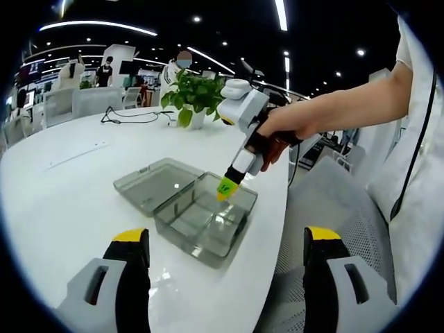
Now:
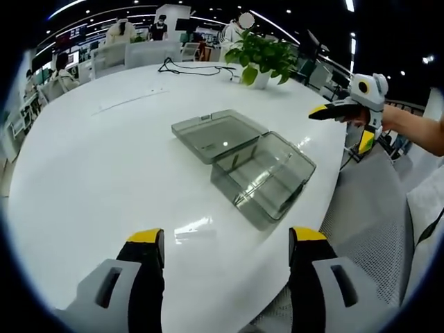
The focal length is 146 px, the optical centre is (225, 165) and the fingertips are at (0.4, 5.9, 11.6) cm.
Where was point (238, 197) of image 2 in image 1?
[185, 244]
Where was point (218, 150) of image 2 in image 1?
[157, 202]
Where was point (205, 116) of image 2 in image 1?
[143, 168]
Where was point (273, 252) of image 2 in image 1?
[235, 285]
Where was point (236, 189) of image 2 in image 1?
[180, 238]
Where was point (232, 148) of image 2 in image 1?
[170, 198]
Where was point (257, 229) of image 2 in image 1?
[212, 268]
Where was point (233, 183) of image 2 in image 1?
[176, 233]
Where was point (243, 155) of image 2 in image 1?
[183, 202]
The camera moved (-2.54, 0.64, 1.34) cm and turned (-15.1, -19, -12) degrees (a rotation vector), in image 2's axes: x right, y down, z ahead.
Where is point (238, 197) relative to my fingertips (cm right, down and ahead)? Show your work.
Match in image 1: (185, 244)
Lens distortion: too large to triangulate
Estimated depth ≈ 18.2 cm
Right of the camera = (x - centre x) * depth / focal length = (238 - 225) * 18.2 / 146 = 1.6 cm
Down from the camera = (y - centre y) * depth / focal length = (197 - 165) * 18.2 / 146 = 4.0 cm
From the fingertips = (right, down, depth) - fingertips = (1.6, 4.0, 18.2) - (0.4, 5.9, 11.6) = (1.2, -1.9, 6.6) cm
Would closing now pinch that exact spot? no
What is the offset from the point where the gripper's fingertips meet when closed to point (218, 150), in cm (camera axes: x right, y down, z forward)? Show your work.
Match in image 1: (157, 202)
Lens distortion: small
Corrected for the turn = (157, 202) rotated by (15.1, 19, 12) degrees = (209, 153)
Shift in x = 209 - 218 = -9 px, too small to triangulate
Estimated depth ≈ 23.3 cm
Right of the camera = (x - centre x) * depth / focal length = (218 - 225) * 23.3 / 146 = -1.1 cm
Down from the camera = (y - centre y) * depth / focal length = (150 - 165) * 23.3 / 146 = -2.4 cm
From the fingertips = (right, down, depth) - fingertips = (-1.1, -2.4, 23.3) - (0.4, 5.9, 11.6) = (-1.5, -8.3, 11.7) cm
Would closing now pinch that exact spot? no
